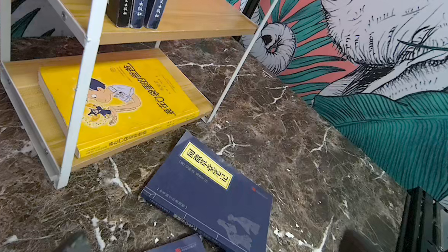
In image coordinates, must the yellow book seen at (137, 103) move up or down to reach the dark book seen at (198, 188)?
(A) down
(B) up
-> (A)
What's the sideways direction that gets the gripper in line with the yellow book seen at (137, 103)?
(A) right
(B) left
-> (B)
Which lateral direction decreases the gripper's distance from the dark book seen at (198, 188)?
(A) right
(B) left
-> (B)
